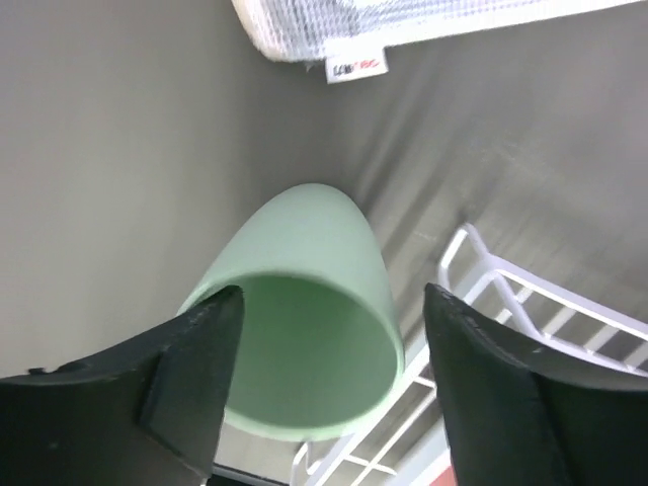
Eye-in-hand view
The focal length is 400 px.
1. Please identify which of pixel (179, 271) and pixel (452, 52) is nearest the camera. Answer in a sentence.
Looking at pixel (179, 271) and pixel (452, 52), what sits nearer the lens is pixel (452, 52).
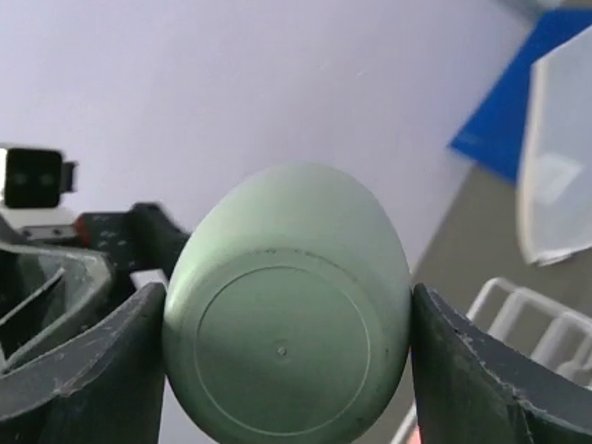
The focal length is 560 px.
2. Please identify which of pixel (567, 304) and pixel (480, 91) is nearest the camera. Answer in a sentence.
Looking at pixel (567, 304) and pixel (480, 91), what sits nearer the lens is pixel (567, 304).
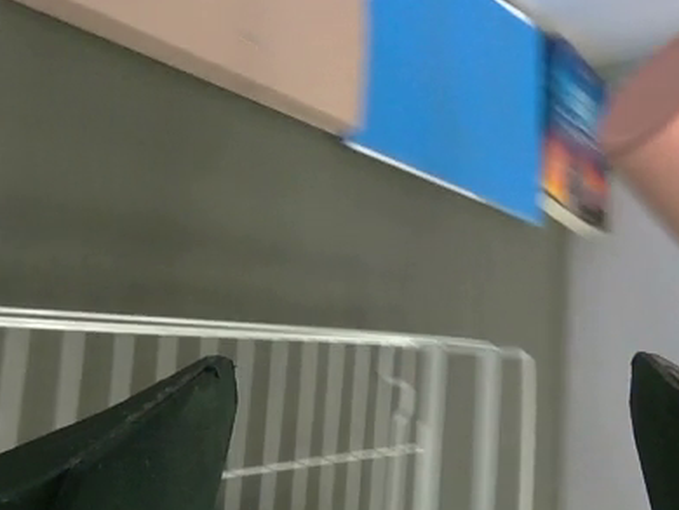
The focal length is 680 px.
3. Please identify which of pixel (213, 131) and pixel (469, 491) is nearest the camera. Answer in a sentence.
Looking at pixel (213, 131) and pixel (469, 491), what sits nearer the lens is pixel (213, 131).
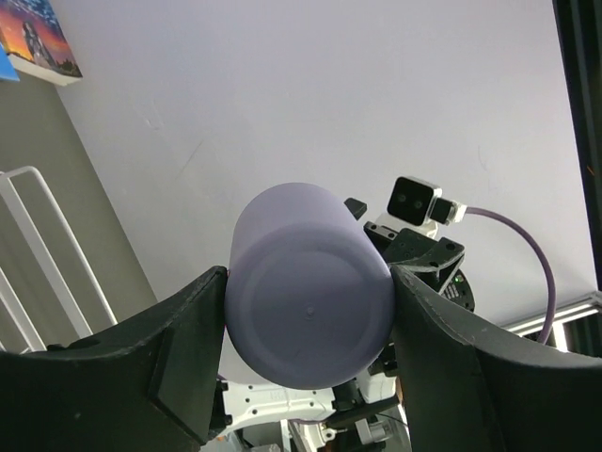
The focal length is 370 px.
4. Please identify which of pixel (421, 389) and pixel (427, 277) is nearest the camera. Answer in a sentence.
Looking at pixel (421, 389) and pixel (427, 277), what sits nearer the lens is pixel (421, 389).
